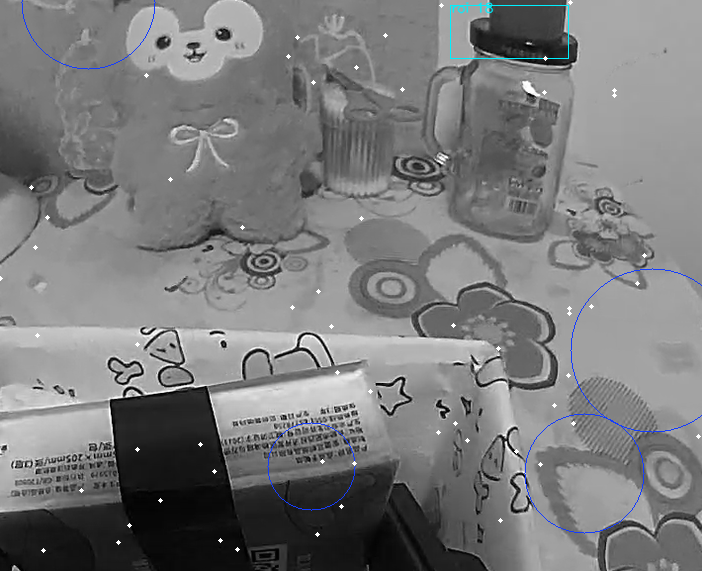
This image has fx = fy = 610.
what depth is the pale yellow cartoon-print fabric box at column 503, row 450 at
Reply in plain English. The range from the camera to the pale yellow cartoon-print fabric box at column 503, row 450 is 15.8 centimetres.
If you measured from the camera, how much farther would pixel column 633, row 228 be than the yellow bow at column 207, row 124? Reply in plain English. With the yellow bow at column 207, row 124 set to zero depth, pixel column 633, row 228 sits at 8.7 centimetres.
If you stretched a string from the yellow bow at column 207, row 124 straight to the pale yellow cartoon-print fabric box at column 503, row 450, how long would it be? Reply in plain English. The vector from the yellow bow at column 207, row 124 to the pale yellow cartoon-print fabric box at column 503, row 450 has a length of 28.8 centimetres.
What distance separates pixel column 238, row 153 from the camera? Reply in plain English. Seen from the camera, pixel column 238, row 153 lies at a depth of 37.7 centimetres.
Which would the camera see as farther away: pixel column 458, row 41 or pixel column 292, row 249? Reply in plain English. Comparing pixel column 292, row 249 and pixel column 458, row 41, the more distant object is pixel column 458, row 41.
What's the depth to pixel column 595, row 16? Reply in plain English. The camera's distance to pixel column 595, row 16 comes out to 47.5 centimetres.
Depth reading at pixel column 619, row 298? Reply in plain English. Pixel column 619, row 298 lies at roughly 38.2 centimetres from the camera.
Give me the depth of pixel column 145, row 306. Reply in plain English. The depth of pixel column 145, row 306 is 35.3 centimetres.
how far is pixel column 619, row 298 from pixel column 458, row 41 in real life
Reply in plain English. Between pixel column 458, row 41 and pixel column 619, row 298, the distance is 24.5 centimetres.
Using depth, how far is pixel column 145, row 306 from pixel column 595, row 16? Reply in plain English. Straight-line distance, pixel column 145, row 306 to pixel column 595, row 16: 44.8 centimetres.
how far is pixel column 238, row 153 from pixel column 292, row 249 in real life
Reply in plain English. Taking depth into account, pixel column 292, row 249 and pixel column 238, row 153 are 7.3 centimetres apart.
